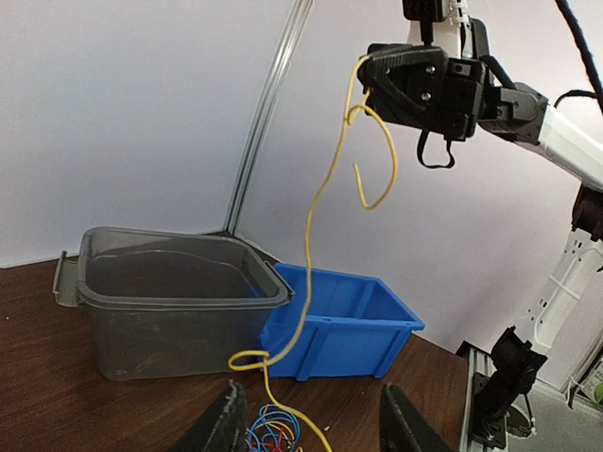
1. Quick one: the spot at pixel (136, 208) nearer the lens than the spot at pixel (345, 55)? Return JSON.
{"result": true}
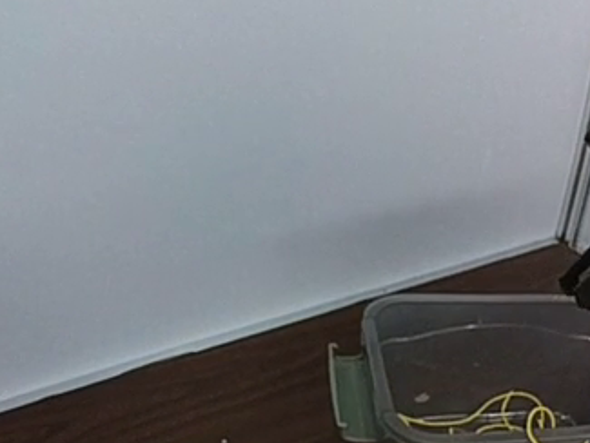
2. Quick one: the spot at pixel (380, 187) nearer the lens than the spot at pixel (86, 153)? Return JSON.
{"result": false}
